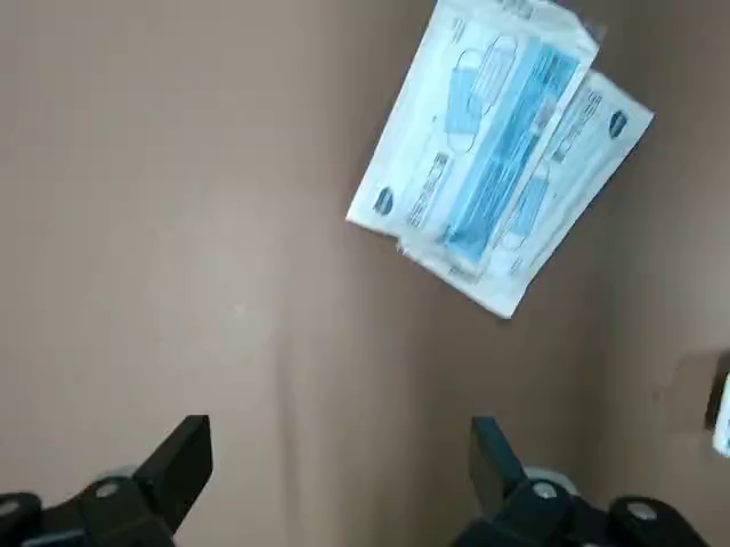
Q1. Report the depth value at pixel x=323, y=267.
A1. Approx. 45.5 centimetres

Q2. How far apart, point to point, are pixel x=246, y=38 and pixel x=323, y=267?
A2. Approx. 22.1 centimetres

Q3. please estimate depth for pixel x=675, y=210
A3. Approx. 46.5 centimetres

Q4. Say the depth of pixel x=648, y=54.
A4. Approx. 41.9 centimetres

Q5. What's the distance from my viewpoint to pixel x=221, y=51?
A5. Approx. 39.3 centimetres

